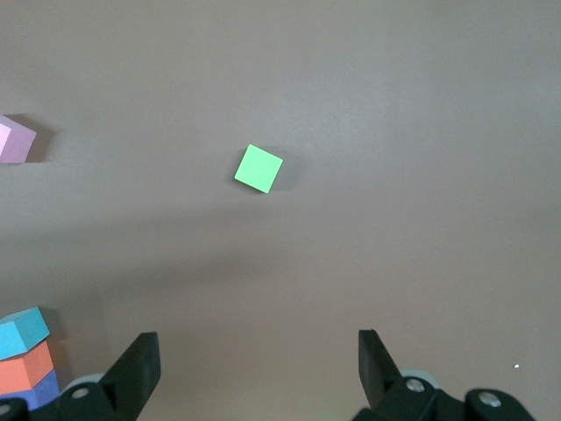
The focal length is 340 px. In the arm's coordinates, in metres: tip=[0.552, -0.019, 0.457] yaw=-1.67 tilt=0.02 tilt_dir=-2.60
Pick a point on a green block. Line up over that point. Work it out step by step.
Green block: at (258, 170)
Where the gripper would land: (270, 210)
Error right in the image ≈ -0.018 m
Error up in the image ≈ 0.074 m
Image right, in the arm's axes = (cos(yaw), sin(yaw)) = (cos(-1.67), sin(-1.67)) = (-0.099, -0.995)
Image up, in the arm's axes = (-sin(yaw), cos(yaw)) = (0.995, -0.099)
Move = error right * image right + error up * image up = -0.018 * (-0.099, -0.995) + 0.074 * (0.995, -0.099) = (0.075, 0.011) m
Target = tip + move = (0.552, -0.019) + (0.075, 0.011) = (0.627, -0.008) m
Length of the move = sqrt(0.075^2 + 0.011^2) = 0.076 m
Lined up before moving (within 0.02 m)? 0.076 >= 0.02, so no
